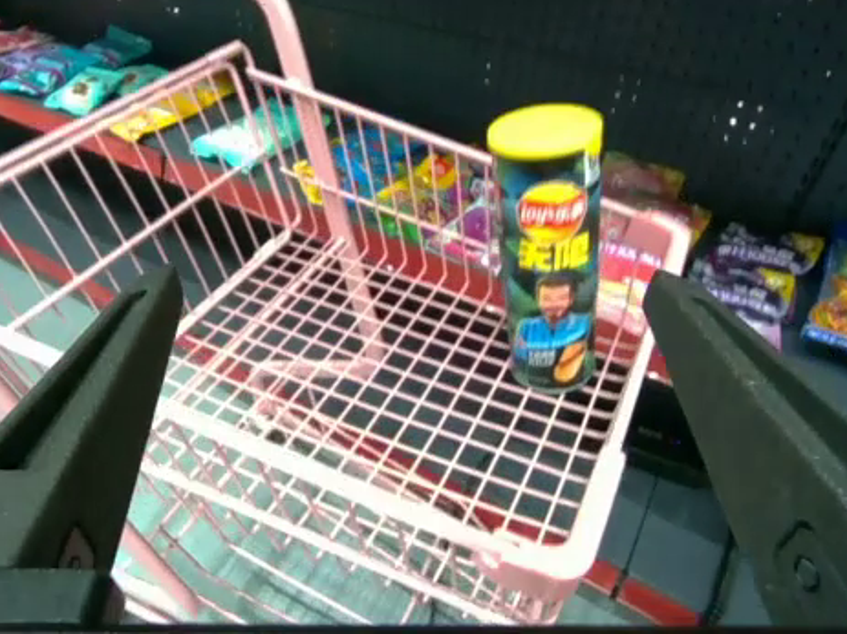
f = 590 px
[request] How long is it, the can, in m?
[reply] About 0.211 meters
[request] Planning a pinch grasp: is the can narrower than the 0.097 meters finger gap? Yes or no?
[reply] Yes
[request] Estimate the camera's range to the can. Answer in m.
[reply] About 0.380 meters
